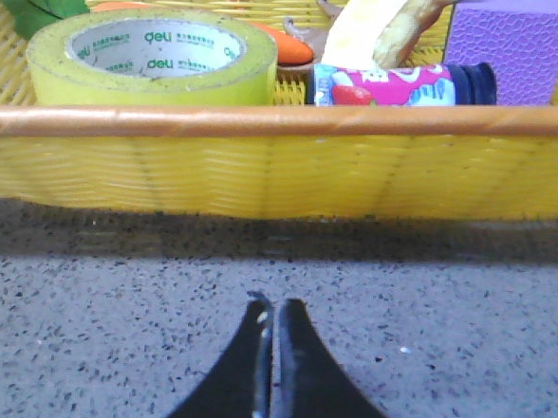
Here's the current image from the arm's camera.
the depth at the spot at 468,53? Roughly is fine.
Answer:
Roughly 27 centimetres from the viewpoint.
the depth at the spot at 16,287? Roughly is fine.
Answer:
Roughly 17 centimetres from the viewpoint.
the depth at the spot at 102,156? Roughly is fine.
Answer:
Roughly 15 centimetres from the viewpoint.
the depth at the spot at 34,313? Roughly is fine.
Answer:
Roughly 16 centimetres from the viewpoint.
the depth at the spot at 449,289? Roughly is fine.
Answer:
Roughly 18 centimetres from the viewpoint.
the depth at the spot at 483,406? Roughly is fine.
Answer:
Roughly 15 centimetres from the viewpoint.
